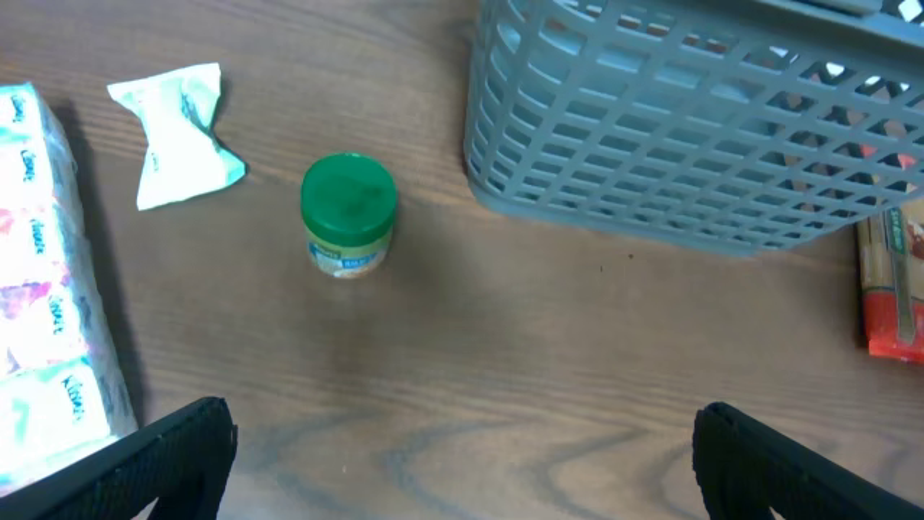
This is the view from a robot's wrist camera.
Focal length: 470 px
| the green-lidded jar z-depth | 32.6 cm |
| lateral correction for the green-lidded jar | left: 8.1 cm |
